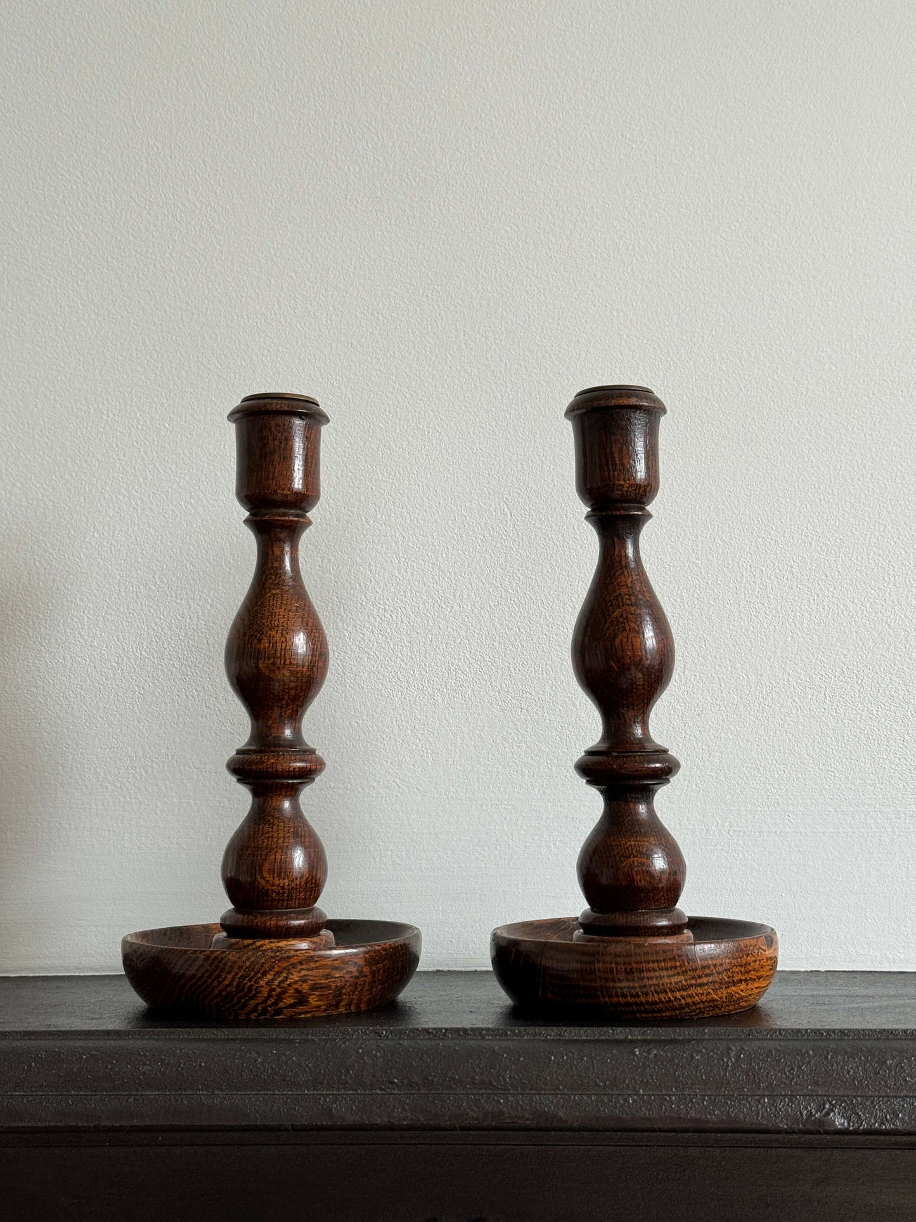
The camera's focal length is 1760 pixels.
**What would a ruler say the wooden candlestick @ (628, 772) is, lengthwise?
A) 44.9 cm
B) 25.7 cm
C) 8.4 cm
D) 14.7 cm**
B) 25.7 cm

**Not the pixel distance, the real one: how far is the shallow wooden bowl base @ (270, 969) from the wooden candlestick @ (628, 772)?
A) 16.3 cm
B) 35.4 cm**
A) 16.3 cm

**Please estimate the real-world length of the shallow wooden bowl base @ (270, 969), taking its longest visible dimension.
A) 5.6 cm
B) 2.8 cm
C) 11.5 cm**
C) 11.5 cm

